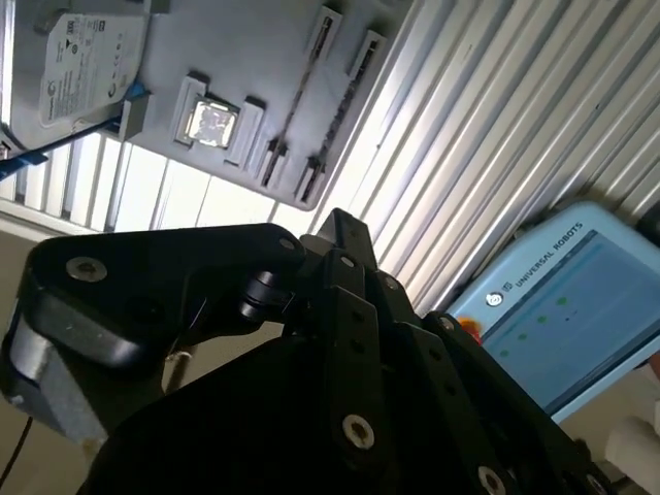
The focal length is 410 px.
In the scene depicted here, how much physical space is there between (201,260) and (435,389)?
5.6 cm

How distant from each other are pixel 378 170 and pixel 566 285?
216 mm

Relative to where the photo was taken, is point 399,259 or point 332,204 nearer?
point 332,204

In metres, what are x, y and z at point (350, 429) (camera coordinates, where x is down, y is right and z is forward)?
(0.029, 0.003, 0.063)

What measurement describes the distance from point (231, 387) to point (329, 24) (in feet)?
0.924

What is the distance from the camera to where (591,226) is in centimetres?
35.9

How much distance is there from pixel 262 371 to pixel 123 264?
0.034 meters

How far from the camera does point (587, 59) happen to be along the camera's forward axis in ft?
1.050

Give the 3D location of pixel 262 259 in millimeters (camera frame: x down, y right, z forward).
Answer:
(3, -16, 101)

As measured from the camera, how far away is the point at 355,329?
0.284 feet

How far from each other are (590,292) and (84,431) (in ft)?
1.464

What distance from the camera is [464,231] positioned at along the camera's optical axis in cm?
39.6

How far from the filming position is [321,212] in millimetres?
383

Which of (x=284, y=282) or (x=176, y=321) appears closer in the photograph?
(x=176, y=321)

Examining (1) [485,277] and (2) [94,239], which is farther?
(1) [485,277]

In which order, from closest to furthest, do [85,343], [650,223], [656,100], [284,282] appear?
[85,343], [284,282], [656,100], [650,223]

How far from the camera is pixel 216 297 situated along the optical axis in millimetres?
98

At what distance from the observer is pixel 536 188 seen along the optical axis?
37.4 cm

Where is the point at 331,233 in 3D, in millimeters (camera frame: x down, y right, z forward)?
(-4, 1, 140)

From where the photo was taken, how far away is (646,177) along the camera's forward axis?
14.61 inches

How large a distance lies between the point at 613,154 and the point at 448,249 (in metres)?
0.167

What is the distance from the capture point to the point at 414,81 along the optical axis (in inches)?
12.85

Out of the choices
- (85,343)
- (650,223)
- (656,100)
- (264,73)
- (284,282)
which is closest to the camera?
(85,343)
